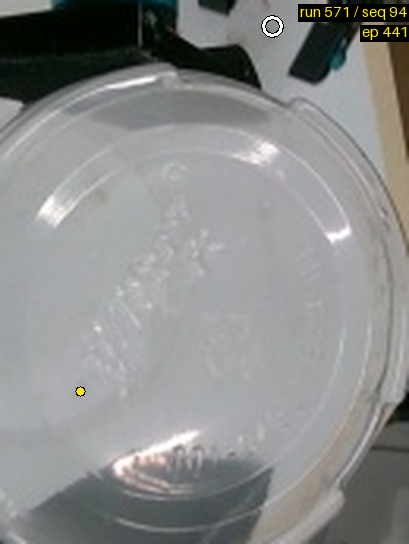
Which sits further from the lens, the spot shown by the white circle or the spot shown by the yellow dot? The spot shown by the white circle.
